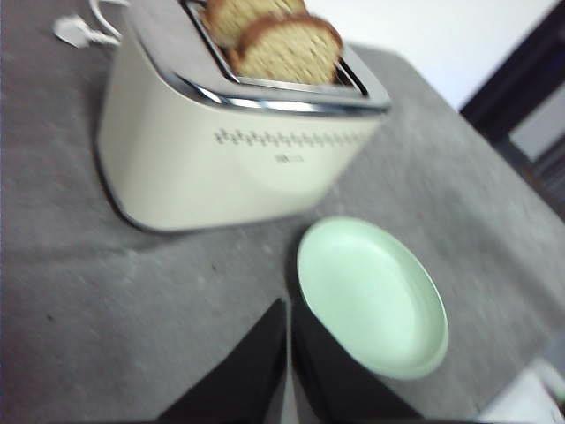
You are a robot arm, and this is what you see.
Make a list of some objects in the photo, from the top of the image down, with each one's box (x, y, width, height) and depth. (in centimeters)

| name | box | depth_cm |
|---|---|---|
| cream toaster | [96, 0, 294, 231] | 30.6 |
| bread slice | [229, 15, 114, 70] | 34.1 |
| white power plug | [53, 15, 67, 33] | 52.1 |
| light green plate | [298, 217, 150, 162] | 48.9 |

